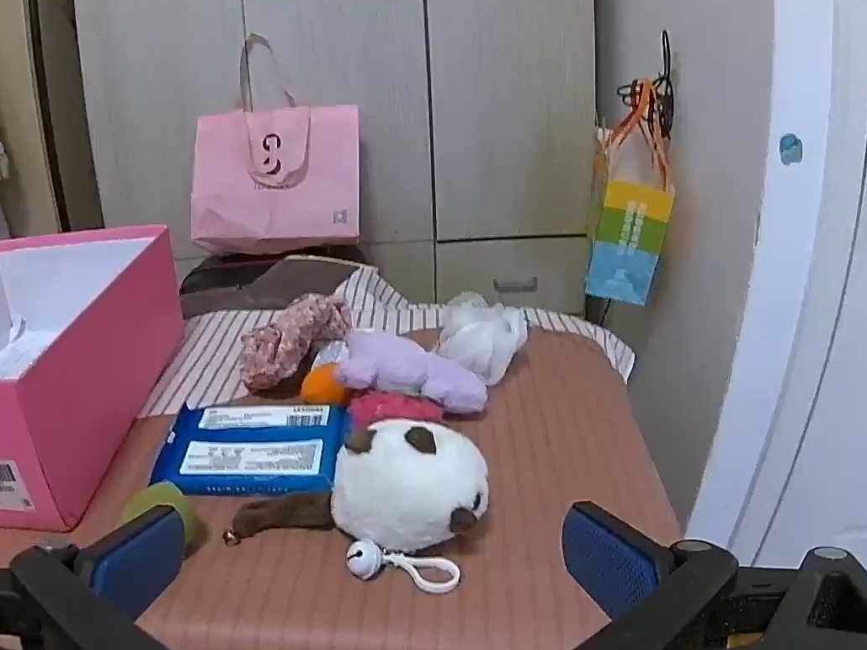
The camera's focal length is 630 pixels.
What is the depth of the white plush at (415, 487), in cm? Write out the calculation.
Actual size: about 8.0 cm
Opposite edges: (335, 476), (488, 497)
Apparent size = sqrt((488 - 335)^2 + (497 - 476)^2) = 154 px
Depth = focal length * actual size / apparent size = 630 * 8.0 / 154 = 32.7 cm
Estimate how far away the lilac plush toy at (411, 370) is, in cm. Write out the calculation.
Actual size: about 9.9 cm
Opposite edges: (345, 354), (485, 388)
Apparent size = sqrt((485 - 345)^2 + (388 - 354)^2) = 144 px
Depth = focal length * actual size / apparent size = 630 * 9.9 / 144 = 43.3 cm
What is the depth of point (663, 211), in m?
0.80
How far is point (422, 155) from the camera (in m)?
1.20
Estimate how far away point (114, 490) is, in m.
0.39
